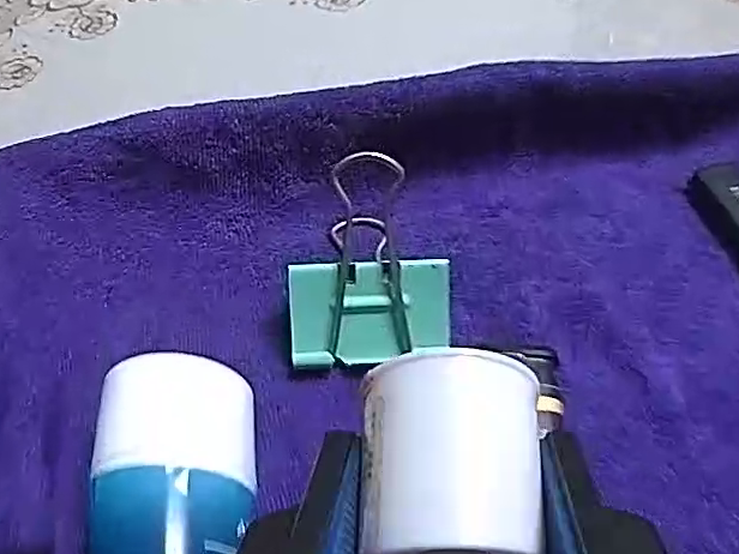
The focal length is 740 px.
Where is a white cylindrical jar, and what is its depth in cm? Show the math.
Location: (452, 467)
Endpoints: (365, 466), (540, 469)
Span in the image = √((540 - 365)² + (469 - 466)²) = 175 px
Actual span ≈ 2.5 cm
Depth = focal length · actual span / span in the image = 740 · 2.5 / 175 = 10.6 cm
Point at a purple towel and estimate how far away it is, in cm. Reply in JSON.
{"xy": [581, 155], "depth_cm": 24.6}
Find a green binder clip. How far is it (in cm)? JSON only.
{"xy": [365, 311], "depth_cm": 18.4}
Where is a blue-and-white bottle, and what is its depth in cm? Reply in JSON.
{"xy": [173, 491], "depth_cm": 12.8}
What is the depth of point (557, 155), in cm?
24.4
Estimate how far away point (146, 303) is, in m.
0.189
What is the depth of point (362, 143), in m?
0.218
